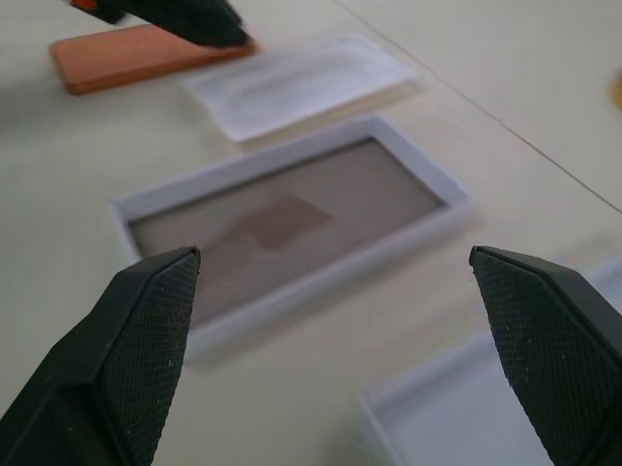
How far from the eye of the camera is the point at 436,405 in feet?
0.545

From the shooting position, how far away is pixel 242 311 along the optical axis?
19.4 centimetres

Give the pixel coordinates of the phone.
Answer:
(136, 57)

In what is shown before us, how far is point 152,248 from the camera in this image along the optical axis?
0.712 feet

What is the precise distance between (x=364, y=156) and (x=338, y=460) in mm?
190

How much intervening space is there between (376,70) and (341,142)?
0.373 feet

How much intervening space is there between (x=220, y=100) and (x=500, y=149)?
0.704 ft

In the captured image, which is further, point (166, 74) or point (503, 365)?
point (166, 74)

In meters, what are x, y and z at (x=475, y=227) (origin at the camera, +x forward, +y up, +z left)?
(0.238, 0.003, -0.097)

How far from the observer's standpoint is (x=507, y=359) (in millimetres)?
88

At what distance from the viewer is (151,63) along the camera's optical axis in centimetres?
31.9

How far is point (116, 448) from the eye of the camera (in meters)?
0.059

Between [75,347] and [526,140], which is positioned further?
[526,140]

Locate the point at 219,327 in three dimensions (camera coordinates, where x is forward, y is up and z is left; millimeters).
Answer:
(188, -45, 44)

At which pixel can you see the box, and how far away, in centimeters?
(287, 218), 23.7 centimeters

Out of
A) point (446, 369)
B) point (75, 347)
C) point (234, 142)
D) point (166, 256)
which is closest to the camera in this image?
point (75, 347)

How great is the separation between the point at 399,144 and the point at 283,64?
0.142 m

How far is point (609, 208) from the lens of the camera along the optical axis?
0.839ft

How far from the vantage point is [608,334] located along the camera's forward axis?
0.062 m
